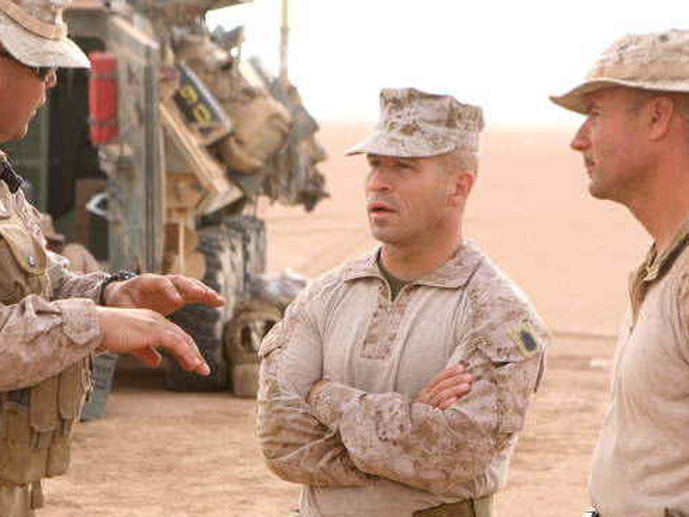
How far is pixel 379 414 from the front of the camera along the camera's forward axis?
341cm

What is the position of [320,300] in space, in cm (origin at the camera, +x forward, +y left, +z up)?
(372, 6, -11)

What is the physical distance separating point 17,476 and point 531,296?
1451cm

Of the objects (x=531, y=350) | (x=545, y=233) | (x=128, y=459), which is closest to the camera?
(x=531, y=350)

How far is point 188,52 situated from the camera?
11.8 meters

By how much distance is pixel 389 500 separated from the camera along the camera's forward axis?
347cm

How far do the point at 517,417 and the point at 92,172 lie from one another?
338 inches

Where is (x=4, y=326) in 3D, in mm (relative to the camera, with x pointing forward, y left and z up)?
(3059, 700, -139)

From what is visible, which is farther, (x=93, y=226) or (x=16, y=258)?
(x=93, y=226)

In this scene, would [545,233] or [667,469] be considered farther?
[545,233]

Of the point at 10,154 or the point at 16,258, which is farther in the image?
the point at 10,154

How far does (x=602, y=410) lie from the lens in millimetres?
10938

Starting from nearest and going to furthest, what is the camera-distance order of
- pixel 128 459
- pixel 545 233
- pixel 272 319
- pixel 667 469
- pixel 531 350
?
1. pixel 667 469
2. pixel 531 350
3. pixel 128 459
4. pixel 272 319
5. pixel 545 233

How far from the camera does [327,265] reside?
20872 mm

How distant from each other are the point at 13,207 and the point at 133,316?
548 millimetres

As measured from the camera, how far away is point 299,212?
1225 inches

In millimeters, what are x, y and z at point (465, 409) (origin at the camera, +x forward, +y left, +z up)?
(3383, -274, -341)

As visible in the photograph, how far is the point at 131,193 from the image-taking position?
9775mm

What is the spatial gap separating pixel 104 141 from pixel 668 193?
6988 mm

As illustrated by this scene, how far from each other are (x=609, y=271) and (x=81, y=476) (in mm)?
13040

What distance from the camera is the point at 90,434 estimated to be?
31.2 feet

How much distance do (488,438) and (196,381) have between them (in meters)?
7.84

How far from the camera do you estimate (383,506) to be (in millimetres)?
3462
